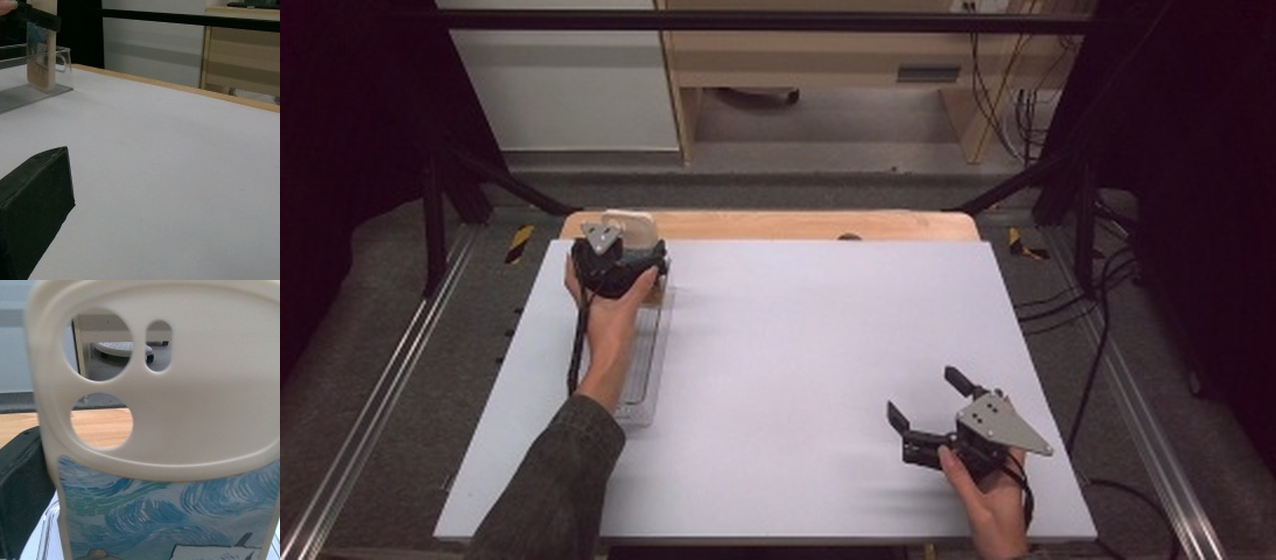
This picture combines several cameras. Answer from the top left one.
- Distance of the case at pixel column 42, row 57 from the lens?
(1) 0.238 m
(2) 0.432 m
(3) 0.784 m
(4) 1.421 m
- (2) 0.432 m
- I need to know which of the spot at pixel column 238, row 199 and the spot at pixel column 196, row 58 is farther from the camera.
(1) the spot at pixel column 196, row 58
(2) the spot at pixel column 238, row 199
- (1) the spot at pixel column 196, row 58
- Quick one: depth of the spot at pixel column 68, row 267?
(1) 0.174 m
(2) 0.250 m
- (1) 0.174 m
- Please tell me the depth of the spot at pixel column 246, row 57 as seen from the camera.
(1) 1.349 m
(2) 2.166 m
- (1) 1.349 m
